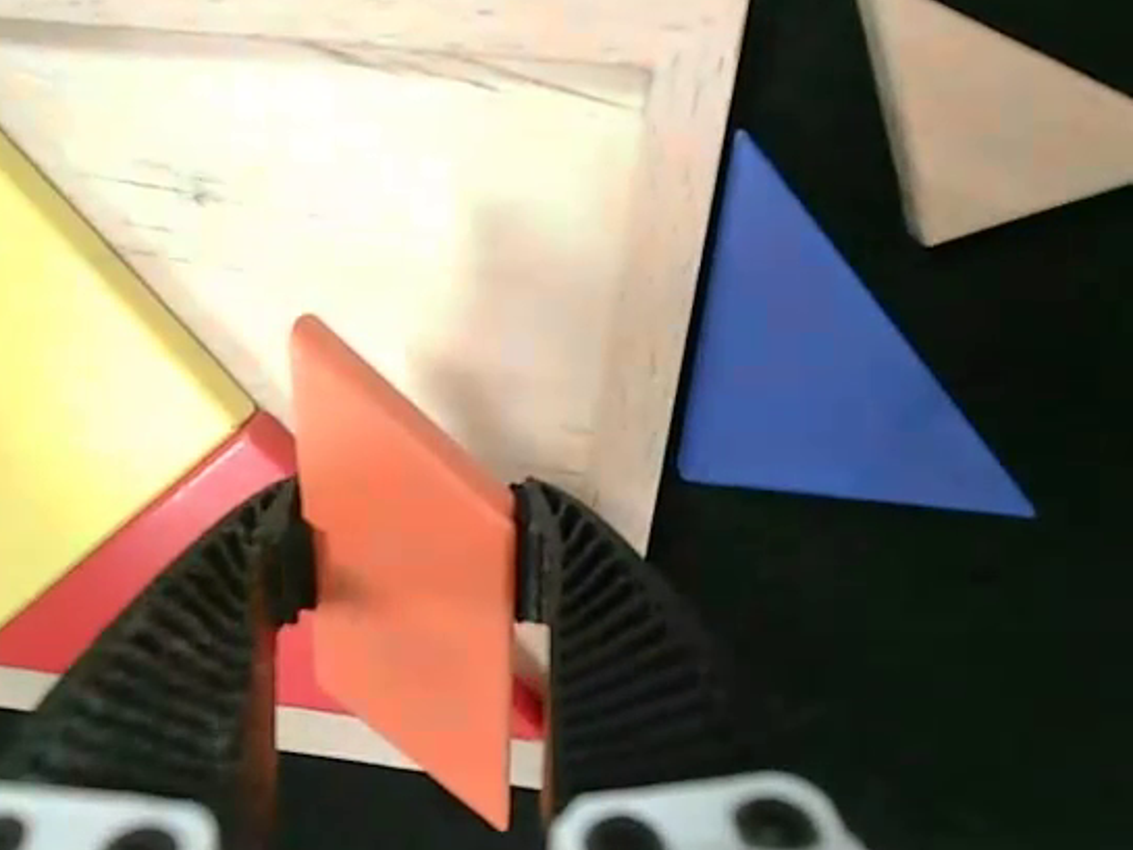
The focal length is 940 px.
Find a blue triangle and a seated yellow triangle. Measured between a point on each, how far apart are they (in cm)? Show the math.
Blue triangle: at (811, 397), depth ≈ 13.2 cm
Seated yellow triangle: at (77, 400), depth ≈ 14.9 cm
Gap across the image ≈ 10.9 cm
Depth gap = 14.9 − 13.2 = 1.7 cm
Straight-line distance = √(gap across the image² + depth gap²) = √(10.9² + 1.7²) = 11.0 cm
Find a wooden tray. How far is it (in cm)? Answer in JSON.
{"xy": [456, 161], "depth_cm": 12.8}
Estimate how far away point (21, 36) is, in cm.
13.2
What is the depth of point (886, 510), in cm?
14.0
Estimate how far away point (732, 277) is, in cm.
12.8
